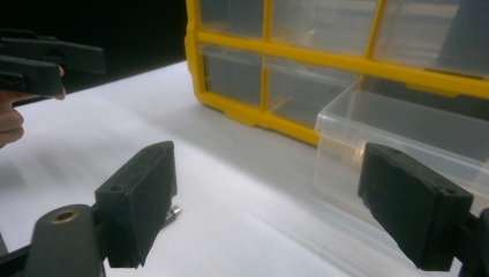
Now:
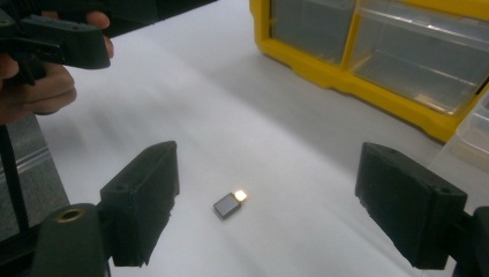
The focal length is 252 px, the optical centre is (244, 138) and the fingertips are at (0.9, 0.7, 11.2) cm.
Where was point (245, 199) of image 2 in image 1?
[179, 211]
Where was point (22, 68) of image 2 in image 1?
out of view
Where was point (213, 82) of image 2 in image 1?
[158, 126]
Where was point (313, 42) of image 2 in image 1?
[239, 92]
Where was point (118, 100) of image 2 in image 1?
[65, 143]
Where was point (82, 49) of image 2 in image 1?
[40, 76]
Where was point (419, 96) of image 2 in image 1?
[319, 125]
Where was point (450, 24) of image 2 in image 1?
[320, 71]
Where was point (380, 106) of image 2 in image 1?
[294, 137]
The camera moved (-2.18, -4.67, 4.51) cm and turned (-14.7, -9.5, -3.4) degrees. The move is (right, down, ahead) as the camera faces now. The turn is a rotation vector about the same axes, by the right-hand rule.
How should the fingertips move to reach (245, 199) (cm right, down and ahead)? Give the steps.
In image 1: (179, 211)
Lens distortion: small
With the camera's turn undone = (179, 211) rotated by (14.7, 9.5, 3.4) degrees = (222, 141)
Parallax in y = 141 - 199 = -58 px
Pixels from centre = 141 - 138 = 3 px
Depth = (focal length × move down - pixels from centre × move ahead) / parallax = (252 × (-4.67) - 3 × 4.51) / (-58) = (-1176.84 - 13.53) / (-58) = -1190.37 / (-58) = 20.5 cm
Right of the camera = (x - centre x) × depth / focal length = (245 - 244) × 20.5 / 252 = 0.1 cm
Down from the camera = (y - centre y) × depth / focal length = (199 - 138) × 20.5 / 252 = 5.0 cm
Offset = (right, down, depth) - fingertips = (0.1, 5.0, 20.5) - (0.9, 0.7, 11.2) = (-0.8, 4.3, 9.3) cm
Would closing now pinch that exact spot? no
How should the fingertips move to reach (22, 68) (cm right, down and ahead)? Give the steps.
In image 1: out of view, so can't triangulate
Estimated depth ≈ 17.6 cm
Right of the camera ≈ -15.7 cm
Down from the camera ≈ -4.9 cm
Offset = (right, down, depth) - fingertips = (-15.7, -4.9, 17.6) - (0.9, 0.7, 11.2) = (-16.6, -5.6, 6.4) cm
Would closing now pinch that exact spot? no
